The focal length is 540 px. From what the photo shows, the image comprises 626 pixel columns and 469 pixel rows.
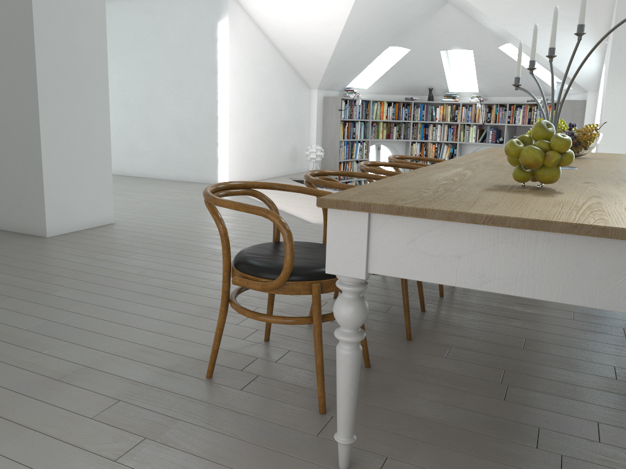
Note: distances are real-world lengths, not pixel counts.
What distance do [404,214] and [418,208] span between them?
0.04 meters

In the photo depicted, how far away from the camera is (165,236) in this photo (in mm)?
4445

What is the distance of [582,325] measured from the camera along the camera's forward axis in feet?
9.00

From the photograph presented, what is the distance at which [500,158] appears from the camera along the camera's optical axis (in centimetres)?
309

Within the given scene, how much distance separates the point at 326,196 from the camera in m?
1.42

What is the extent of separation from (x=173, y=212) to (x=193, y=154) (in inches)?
100

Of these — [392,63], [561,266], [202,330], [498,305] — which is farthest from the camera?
[392,63]

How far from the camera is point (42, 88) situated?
410 centimetres

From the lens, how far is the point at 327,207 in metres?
1.39

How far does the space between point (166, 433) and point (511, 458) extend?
1.07 metres

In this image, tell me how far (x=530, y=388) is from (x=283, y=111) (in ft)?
24.1

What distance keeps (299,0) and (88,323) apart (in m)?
5.70

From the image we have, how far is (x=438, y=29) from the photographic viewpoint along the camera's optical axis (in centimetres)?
927

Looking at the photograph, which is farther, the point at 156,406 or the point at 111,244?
the point at 111,244

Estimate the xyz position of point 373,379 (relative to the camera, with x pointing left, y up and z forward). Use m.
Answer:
(-0.24, -0.63, 2.12)

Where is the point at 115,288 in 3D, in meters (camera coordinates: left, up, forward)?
(1.13, -0.40, 3.10)

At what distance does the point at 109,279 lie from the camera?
10.7 feet

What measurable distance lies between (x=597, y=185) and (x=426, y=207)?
93cm

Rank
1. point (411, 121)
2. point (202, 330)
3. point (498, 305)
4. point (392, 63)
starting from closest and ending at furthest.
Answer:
point (202, 330) → point (498, 305) → point (392, 63) → point (411, 121)

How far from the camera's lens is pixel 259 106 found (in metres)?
8.20

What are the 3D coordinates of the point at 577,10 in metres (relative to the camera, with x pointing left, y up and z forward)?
(-3.02, 2.37, 6.19)

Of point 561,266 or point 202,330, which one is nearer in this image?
point 561,266

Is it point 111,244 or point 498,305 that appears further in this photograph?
point 111,244
